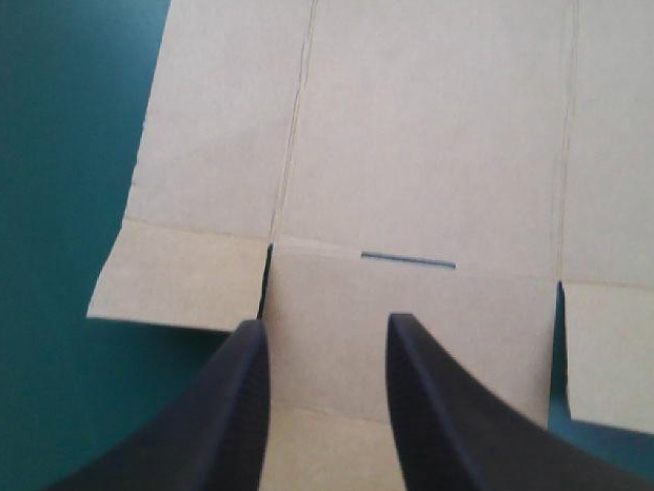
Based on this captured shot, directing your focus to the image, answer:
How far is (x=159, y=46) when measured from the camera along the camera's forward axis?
1.243ft

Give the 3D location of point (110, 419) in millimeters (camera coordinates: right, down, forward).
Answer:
(-142, 114, 348)

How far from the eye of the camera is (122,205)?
1.199 ft

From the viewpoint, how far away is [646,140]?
0.322m

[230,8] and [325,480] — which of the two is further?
[230,8]

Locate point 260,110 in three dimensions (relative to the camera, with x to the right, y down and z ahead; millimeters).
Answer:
(-46, -95, 360)

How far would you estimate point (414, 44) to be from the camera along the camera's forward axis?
1.148 ft

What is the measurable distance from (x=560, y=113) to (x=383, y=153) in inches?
4.46

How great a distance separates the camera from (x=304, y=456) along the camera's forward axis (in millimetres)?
296

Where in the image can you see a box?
(431, 150)

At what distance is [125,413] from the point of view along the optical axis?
347 millimetres

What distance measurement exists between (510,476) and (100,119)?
0.385 metres

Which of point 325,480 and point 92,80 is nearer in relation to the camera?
point 325,480

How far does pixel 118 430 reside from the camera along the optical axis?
34.6 centimetres

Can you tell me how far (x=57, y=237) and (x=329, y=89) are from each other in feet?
0.716

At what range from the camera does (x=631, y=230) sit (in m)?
0.316

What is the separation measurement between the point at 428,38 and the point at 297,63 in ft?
0.298
